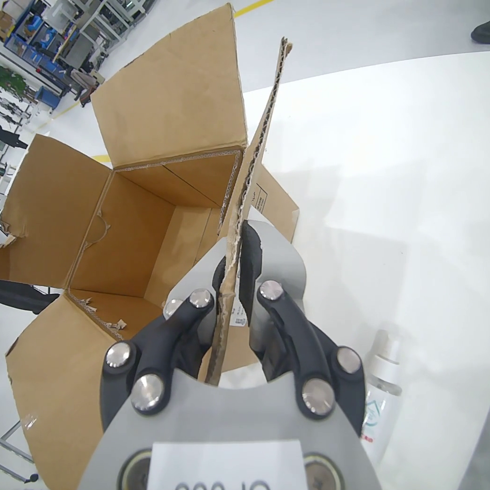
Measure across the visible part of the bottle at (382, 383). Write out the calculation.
Physical size ≈ 12.8 cm
Edge pixels: (378, 463), (386, 331)
Size in pixels = sqrt((386 - 378)^2 + (463 - 331)^2) = 132 px
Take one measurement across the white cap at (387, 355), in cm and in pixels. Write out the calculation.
Physical size ≈ 4.8 cm
Edge pixels: (381, 379), (394, 333)
Size in pixels = sqrt((394 - 381)^2 + (379 - 333)^2) = 48 px
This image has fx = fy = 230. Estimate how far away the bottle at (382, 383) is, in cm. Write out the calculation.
Distance from the camera = focal length * physical size / size in pixels = 230 * 12.8 / 132 = 22.3 cm
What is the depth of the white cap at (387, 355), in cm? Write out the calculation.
Distance from the camera = focal length * physical size / size in pixels = 230 * 4.8 / 48 = 23.0 cm
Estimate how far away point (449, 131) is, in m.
0.265
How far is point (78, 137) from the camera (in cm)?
330.7
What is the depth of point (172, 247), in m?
0.470
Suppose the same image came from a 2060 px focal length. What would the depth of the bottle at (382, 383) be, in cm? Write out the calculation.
Distance from the camera = focal length * physical size / size in pixels = 2060 * 12.8 / 132 = 199.8 cm
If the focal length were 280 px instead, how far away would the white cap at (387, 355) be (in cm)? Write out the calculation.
Distance from the camera = focal length * physical size / size in pixels = 280 * 4.8 / 48 = 28.0 cm
